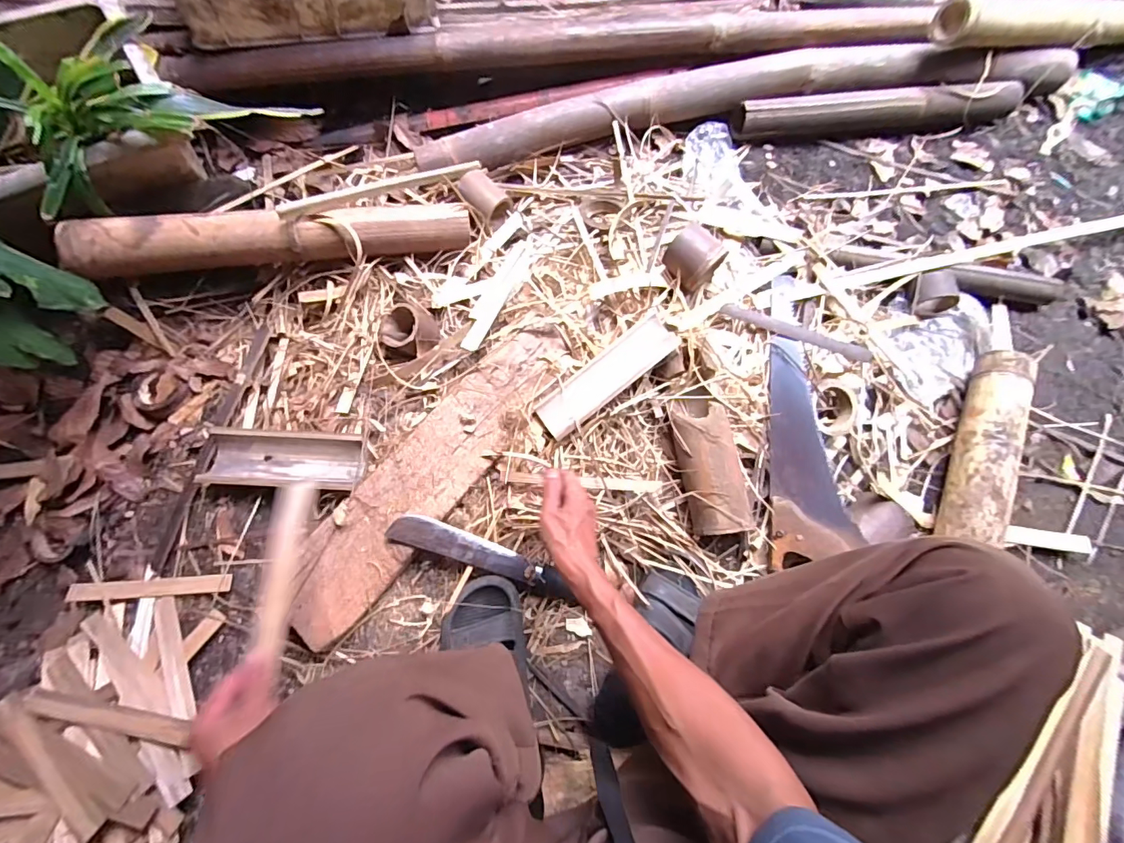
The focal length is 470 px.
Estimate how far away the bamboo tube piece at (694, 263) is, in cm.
77.0
